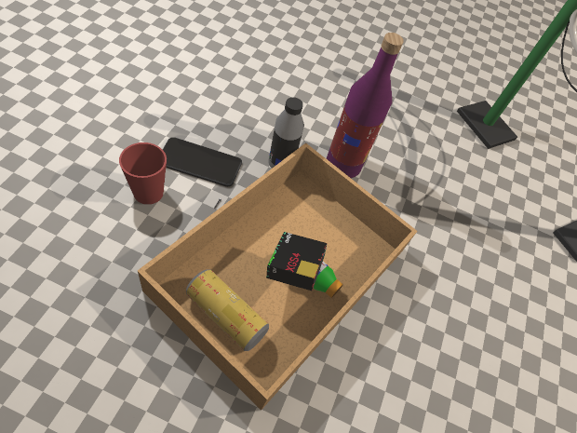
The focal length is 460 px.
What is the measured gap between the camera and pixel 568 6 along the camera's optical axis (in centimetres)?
82.2

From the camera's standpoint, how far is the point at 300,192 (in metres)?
0.892

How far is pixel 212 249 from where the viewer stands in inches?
31.39

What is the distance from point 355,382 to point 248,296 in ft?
0.712

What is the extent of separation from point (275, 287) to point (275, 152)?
259 mm

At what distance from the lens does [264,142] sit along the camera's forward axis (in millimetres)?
950

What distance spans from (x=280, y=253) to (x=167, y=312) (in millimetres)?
194

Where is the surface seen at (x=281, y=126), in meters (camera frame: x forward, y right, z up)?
(0.820, -0.012, 0.159)

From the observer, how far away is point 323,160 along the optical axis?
0.849 meters

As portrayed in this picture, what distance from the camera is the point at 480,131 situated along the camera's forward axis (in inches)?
41.36

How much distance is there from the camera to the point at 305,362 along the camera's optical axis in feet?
2.360

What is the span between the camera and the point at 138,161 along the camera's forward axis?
807mm

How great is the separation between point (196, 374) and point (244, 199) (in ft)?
0.951

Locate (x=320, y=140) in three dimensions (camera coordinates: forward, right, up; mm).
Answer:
(978, 68, 161)

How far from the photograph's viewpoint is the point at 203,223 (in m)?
0.739

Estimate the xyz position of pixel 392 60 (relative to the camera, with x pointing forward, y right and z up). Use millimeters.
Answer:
(721, 162, 242)
